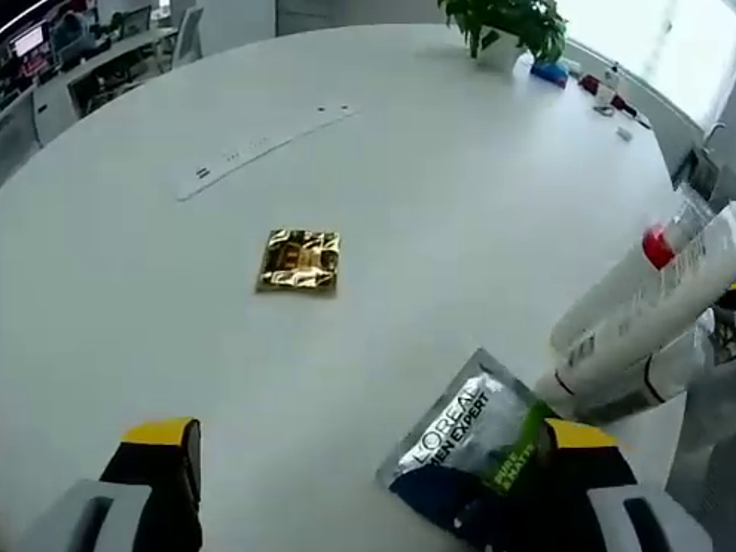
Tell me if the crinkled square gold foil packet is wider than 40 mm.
Yes.

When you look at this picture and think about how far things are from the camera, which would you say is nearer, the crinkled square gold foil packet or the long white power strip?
crinkled square gold foil packet

